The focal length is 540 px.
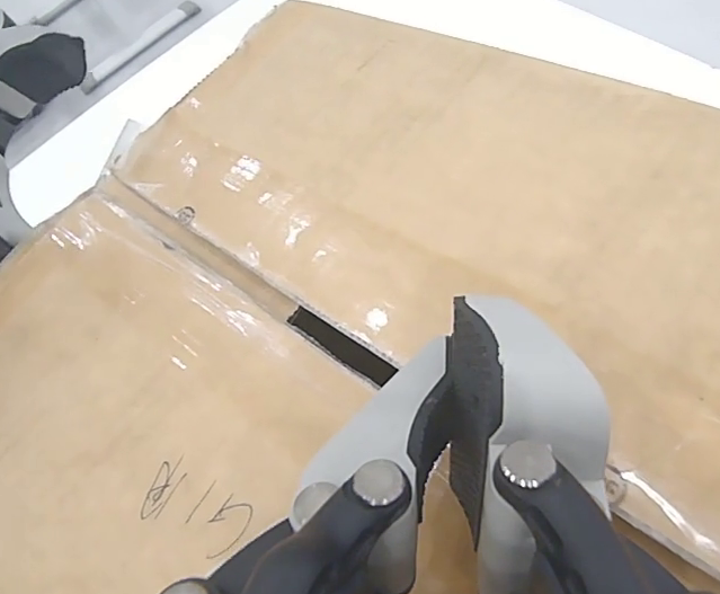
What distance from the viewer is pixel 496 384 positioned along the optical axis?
0.096 m

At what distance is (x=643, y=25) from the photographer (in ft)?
4.147

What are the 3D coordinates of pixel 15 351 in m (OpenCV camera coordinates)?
(-0.120, 0.020, 0.207)

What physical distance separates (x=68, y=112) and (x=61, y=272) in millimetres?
2012

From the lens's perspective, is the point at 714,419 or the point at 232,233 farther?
the point at 232,233

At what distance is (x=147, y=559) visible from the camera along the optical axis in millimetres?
145

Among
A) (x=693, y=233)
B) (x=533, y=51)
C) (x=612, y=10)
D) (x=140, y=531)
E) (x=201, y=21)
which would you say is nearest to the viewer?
(x=693, y=233)

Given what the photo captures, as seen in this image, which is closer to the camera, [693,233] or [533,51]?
[693,233]

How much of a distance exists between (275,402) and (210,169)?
105mm

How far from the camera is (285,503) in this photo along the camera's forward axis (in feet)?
0.453

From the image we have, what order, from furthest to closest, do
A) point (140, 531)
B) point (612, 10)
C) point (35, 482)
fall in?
1. point (612, 10)
2. point (35, 482)
3. point (140, 531)

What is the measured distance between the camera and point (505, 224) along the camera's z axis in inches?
6.08

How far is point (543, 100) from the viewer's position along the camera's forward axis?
0.173 meters

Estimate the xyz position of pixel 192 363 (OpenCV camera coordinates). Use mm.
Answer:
(-51, 21, 174)

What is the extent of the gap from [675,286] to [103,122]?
2.011 feet

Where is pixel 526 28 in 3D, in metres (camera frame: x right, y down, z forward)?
(0.135, -0.224, 0.451)

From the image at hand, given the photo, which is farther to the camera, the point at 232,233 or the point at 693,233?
the point at 232,233

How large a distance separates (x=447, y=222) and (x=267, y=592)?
11.8 centimetres

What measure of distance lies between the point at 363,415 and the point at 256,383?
6.6 centimetres

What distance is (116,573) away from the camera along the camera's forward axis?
0.480ft

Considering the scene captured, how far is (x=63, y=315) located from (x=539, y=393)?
0.178 metres

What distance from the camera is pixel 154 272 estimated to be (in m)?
0.202

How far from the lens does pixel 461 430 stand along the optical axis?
109 millimetres
